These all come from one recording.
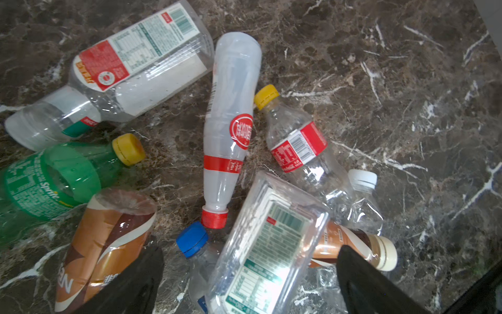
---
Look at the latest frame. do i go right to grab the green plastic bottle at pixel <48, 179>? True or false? false
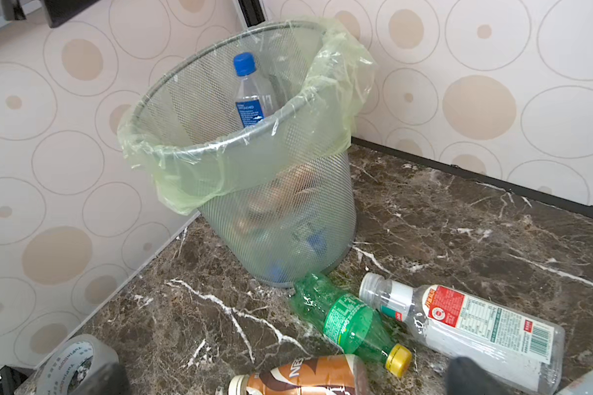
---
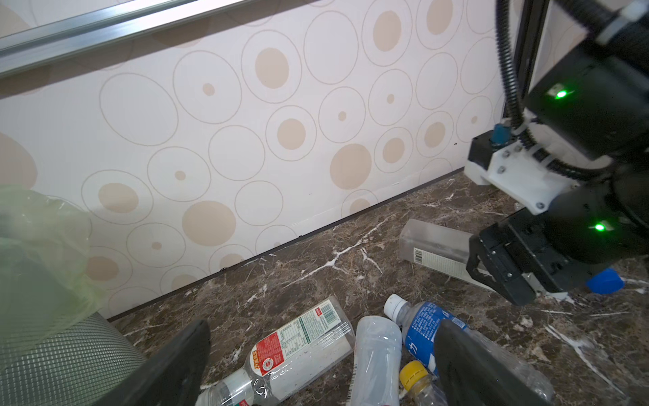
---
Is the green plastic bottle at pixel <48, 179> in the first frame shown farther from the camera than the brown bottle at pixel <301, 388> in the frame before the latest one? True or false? false
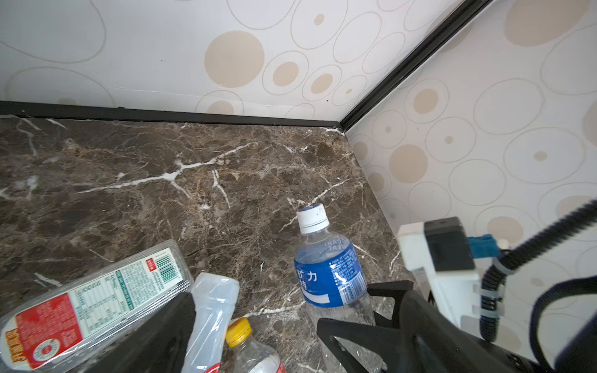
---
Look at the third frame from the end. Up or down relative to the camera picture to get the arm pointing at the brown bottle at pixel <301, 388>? down
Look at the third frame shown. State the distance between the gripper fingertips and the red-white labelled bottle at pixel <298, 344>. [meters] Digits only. 0.218
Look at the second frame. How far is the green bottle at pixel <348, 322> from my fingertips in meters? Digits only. 0.312
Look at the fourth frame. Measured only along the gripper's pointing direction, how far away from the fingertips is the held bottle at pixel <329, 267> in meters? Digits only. 0.078
